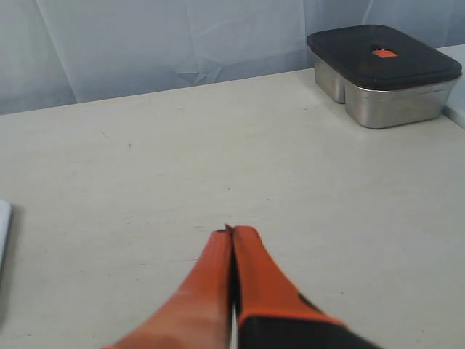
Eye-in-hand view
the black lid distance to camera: 53.3 centimeters
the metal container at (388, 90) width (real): 23.1 centimeters
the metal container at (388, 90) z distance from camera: 44.1 centimeters
